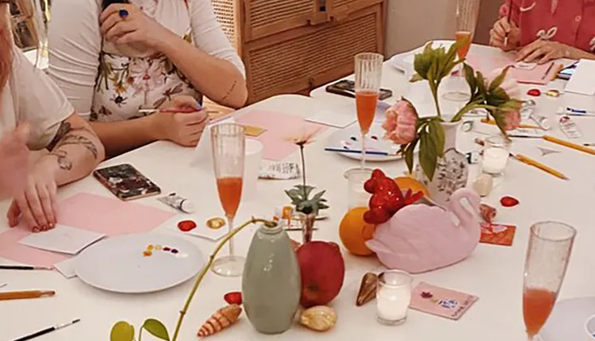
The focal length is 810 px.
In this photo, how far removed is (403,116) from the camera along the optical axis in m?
1.47

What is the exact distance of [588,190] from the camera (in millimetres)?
1721

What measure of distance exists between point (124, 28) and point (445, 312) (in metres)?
1.17

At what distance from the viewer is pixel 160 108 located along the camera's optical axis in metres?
2.13

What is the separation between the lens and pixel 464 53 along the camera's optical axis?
2097 millimetres

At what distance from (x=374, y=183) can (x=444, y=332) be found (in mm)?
291

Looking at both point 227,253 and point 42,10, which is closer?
point 227,253

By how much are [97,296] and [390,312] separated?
46cm

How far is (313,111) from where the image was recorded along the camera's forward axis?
2182mm

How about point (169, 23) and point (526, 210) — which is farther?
point (169, 23)

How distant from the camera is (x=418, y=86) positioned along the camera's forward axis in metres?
2.37

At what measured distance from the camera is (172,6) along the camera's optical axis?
2.21m

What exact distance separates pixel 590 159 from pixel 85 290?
120 centimetres

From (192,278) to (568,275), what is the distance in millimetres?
637

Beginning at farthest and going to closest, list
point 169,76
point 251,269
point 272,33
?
point 272,33 → point 169,76 → point 251,269

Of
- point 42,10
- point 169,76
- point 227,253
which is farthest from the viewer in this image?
point 42,10

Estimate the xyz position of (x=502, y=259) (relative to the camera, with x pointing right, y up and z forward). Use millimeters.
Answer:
(362, -157, 1433)

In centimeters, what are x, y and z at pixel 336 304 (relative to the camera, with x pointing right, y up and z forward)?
(6, -21, 128)

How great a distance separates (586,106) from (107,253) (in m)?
1.45

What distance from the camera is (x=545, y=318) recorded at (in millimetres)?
1094

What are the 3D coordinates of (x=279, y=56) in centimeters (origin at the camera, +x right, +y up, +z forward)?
(-9, 55, 388)

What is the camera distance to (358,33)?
434cm

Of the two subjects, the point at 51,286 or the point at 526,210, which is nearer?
the point at 51,286
